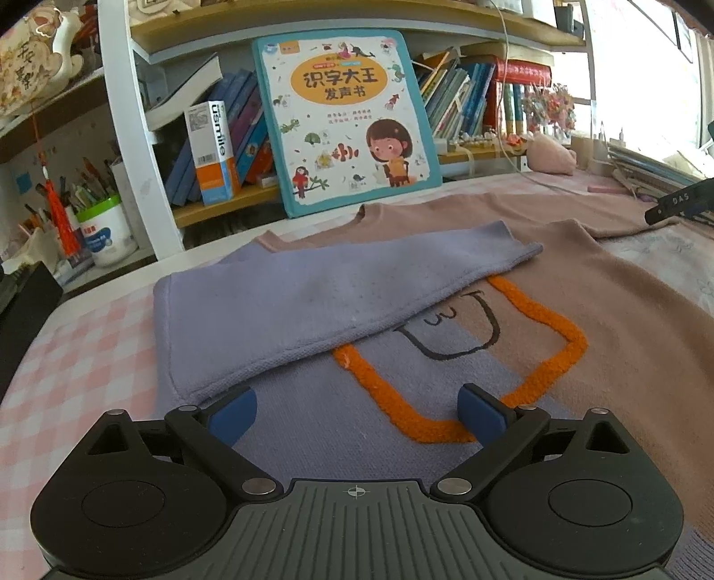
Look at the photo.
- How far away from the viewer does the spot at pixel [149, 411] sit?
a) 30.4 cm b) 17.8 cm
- b
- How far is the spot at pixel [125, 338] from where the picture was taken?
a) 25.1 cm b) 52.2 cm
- a
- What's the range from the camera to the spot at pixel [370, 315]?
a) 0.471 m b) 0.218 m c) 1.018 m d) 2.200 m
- b
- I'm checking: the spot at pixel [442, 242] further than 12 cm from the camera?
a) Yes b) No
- a
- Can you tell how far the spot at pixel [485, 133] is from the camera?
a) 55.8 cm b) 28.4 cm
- a
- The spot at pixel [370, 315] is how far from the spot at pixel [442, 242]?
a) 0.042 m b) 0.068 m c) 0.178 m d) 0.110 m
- d
